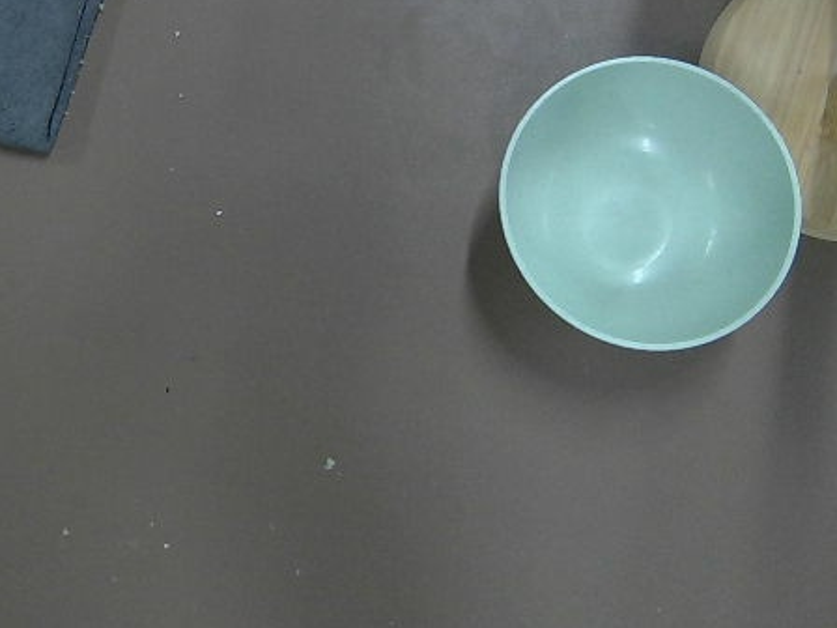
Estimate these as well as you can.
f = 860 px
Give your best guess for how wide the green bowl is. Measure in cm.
13.3
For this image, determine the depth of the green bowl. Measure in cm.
42.9
